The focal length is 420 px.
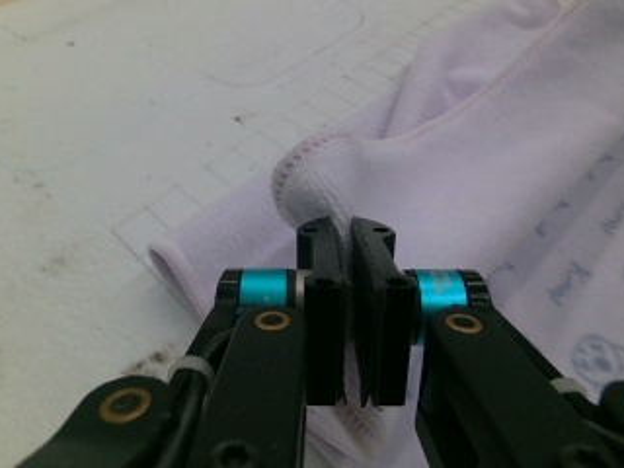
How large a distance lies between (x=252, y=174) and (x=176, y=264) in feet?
0.255

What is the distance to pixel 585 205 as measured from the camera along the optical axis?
0.222 m

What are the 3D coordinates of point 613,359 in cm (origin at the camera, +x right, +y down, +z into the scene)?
(12.1, 5.0, 17.2)

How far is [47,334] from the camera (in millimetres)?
168

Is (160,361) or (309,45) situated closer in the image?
(160,361)

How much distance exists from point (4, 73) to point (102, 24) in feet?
0.266

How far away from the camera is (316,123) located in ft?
0.832

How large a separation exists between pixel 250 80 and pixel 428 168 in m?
0.151

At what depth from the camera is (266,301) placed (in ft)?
0.276

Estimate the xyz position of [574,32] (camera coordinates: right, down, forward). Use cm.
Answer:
(13.0, -10.1, 21.3)

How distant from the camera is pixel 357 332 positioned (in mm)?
92

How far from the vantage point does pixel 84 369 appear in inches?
6.33

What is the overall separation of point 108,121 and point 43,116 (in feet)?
0.135

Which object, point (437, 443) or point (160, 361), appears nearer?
point (437, 443)

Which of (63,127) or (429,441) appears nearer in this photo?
(429,441)

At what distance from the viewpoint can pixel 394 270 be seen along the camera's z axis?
8.4cm

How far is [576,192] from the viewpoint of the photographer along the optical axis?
227 millimetres

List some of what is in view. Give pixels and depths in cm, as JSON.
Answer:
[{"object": "cloth", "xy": [511, 147], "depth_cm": 19.3}]
